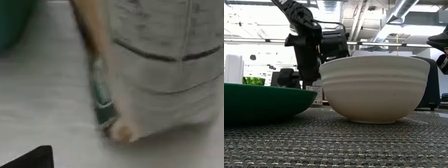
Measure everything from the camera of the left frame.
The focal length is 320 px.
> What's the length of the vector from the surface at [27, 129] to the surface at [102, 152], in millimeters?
Roughly 42 mm
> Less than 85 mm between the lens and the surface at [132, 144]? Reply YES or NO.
NO
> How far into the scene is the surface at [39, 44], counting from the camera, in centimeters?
Roughly 20.6 cm
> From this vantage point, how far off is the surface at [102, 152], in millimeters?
Roughly 163 mm
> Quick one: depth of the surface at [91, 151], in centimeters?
Roughly 16.4 cm
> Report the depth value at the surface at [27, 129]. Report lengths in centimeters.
Roughly 17.3 cm
